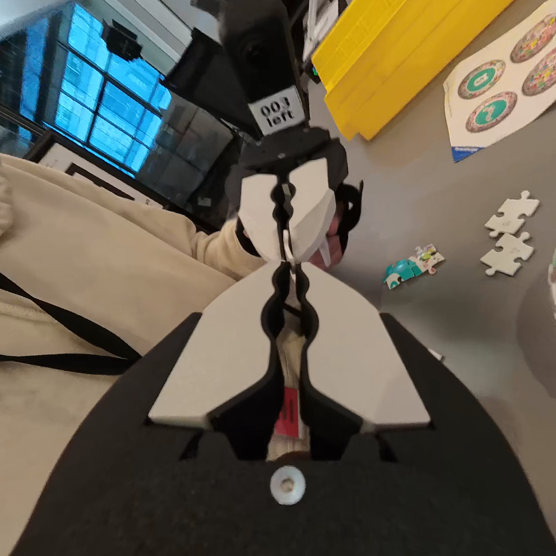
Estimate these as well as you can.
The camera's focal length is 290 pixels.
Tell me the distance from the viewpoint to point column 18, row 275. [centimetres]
26.1
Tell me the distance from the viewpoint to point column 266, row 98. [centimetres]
22.2
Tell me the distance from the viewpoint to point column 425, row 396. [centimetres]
6.6
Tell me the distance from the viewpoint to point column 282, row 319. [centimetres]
10.6
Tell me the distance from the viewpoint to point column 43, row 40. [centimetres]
404.8
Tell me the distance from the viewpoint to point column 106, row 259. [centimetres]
31.0
